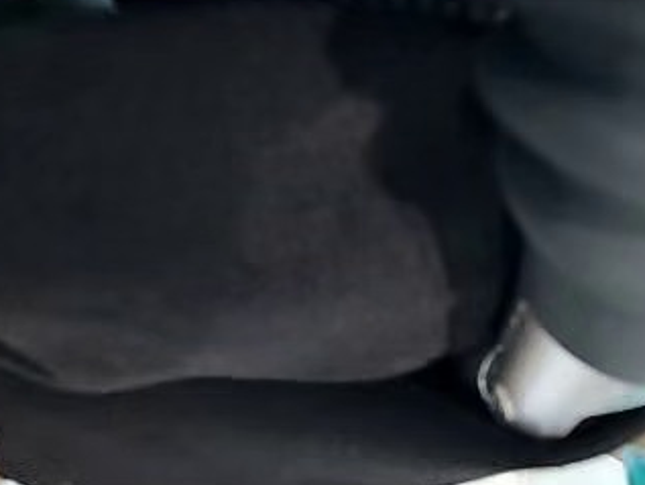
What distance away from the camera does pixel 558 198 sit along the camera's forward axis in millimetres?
71

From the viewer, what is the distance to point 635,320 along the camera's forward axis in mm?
75

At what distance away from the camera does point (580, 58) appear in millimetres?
62

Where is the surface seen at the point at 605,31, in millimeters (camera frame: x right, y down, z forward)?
(28, -21, 58)

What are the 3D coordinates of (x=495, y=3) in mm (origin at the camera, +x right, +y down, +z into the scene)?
(19, -26, 66)

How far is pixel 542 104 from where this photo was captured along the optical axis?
0.217 ft

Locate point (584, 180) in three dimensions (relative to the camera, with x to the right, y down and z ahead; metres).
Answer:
(0.030, -0.007, 0.067)

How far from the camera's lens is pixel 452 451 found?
91mm

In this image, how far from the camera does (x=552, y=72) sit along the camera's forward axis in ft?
0.215

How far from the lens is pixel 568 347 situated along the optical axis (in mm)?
79

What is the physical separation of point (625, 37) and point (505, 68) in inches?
0.58

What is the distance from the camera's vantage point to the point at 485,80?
71mm

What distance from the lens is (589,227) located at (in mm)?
70
